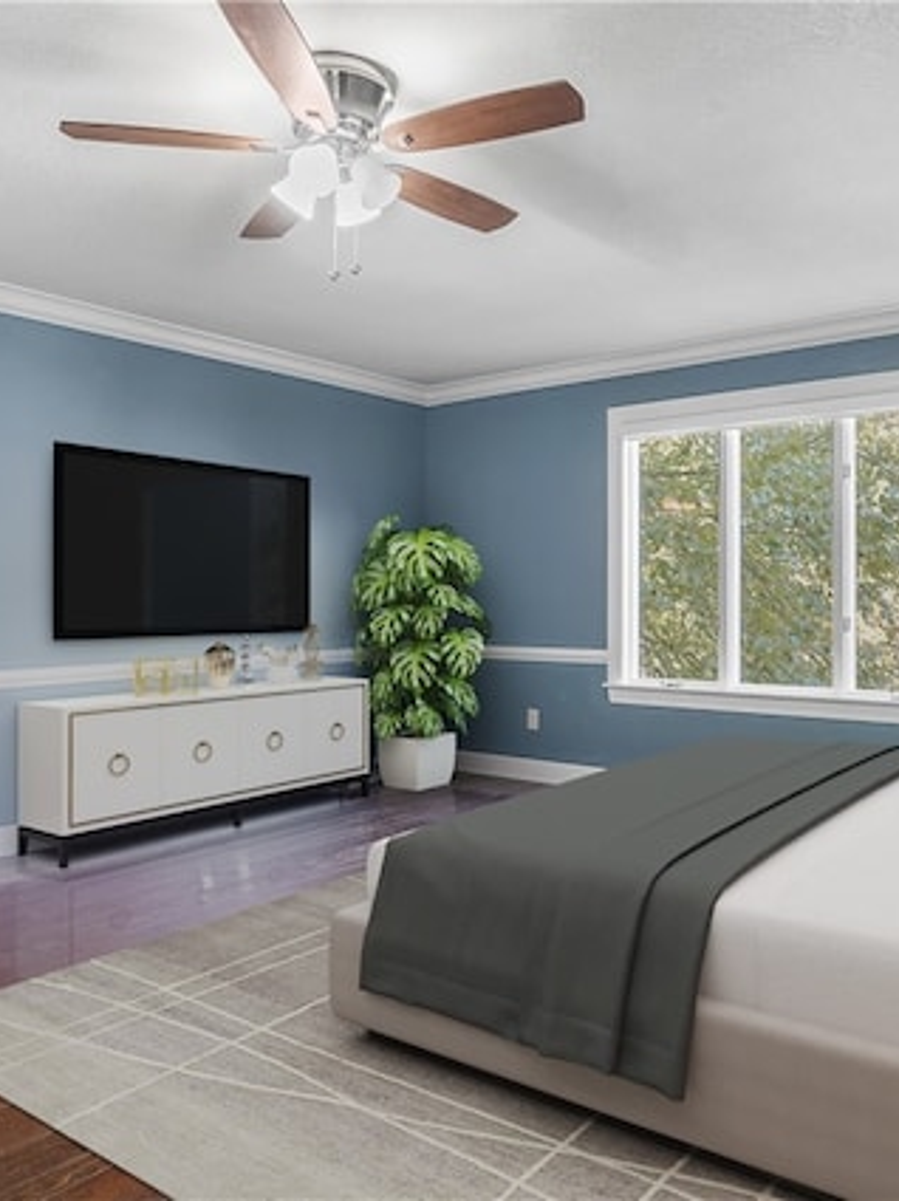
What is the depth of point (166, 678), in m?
4.980
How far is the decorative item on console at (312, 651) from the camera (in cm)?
561.7
